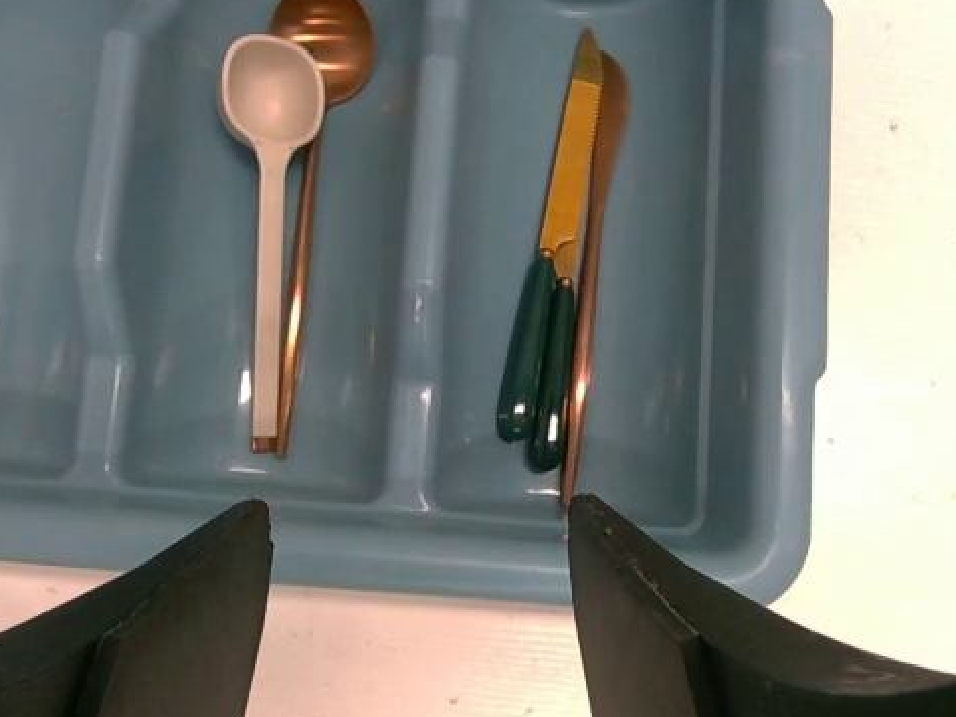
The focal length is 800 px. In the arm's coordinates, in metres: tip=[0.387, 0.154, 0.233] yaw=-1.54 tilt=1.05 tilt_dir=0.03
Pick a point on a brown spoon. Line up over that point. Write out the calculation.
Brown spoon: at (318, 17)
Where the gripper would land: (431, 532)
Gap right in the picture ≈ -0.048 m
Gap up in the picture ≈ 0.221 m
Picture right, in the arm's axes = (cos(yaw), sin(yaw)) = (cos(-1.54), sin(-1.54)) = (0.031, -1.000)
Picture up, in the arm's axes = (-sin(yaw), cos(yaw)) = (1.000, 0.031)
Move = gap right × picture right + gap up × picture up = -0.048 × (0.031, -1.000) + 0.221 × (1.000, 0.031) = (0.220, 0.055) m
Goal = tip + move = (0.387, 0.154) + (0.220, 0.055) = (0.607, 0.209) m
Distance to move = √(0.220² + 0.055²) = 0.227 m
Lined up before the move (within 0.02 m)? 0.227 ≥ 0.02, so no
